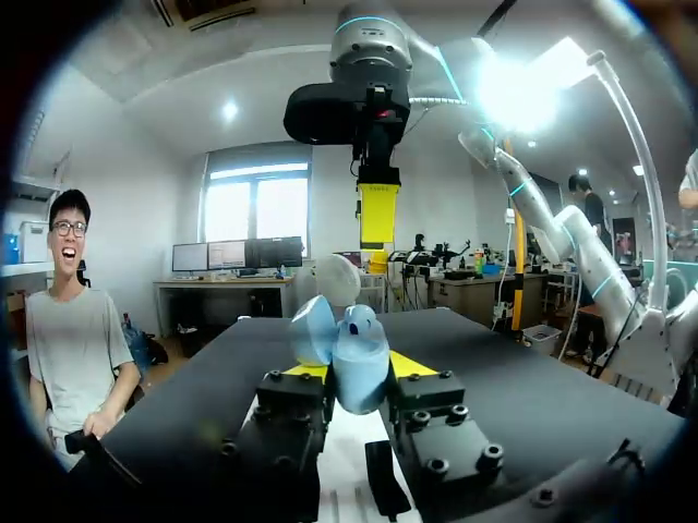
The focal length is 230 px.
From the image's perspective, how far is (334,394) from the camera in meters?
0.095

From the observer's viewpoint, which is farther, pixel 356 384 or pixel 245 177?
pixel 245 177

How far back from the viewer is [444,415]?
6.6 cm

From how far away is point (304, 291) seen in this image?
8.815 ft

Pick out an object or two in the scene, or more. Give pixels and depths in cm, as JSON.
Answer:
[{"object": "case", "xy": [346, 351], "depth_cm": 9.5}]

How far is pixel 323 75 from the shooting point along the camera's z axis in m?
1.499

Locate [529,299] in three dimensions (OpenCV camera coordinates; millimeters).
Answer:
(1545, 297, 1654)

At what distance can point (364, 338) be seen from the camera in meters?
0.101

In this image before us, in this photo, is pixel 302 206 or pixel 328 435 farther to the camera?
pixel 302 206

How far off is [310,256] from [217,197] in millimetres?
1602

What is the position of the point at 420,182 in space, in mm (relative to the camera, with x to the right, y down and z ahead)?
(808, -1114, 2829)

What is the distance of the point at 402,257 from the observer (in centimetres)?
208.7

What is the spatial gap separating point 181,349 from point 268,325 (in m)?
2.136

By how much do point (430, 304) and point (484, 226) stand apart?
1835mm

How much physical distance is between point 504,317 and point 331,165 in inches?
103.86

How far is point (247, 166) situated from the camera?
8.532 ft

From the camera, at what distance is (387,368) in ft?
0.317

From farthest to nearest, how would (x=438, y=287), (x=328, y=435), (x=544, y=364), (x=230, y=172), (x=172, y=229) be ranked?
(x=230, y=172) → (x=172, y=229) → (x=438, y=287) → (x=544, y=364) → (x=328, y=435)
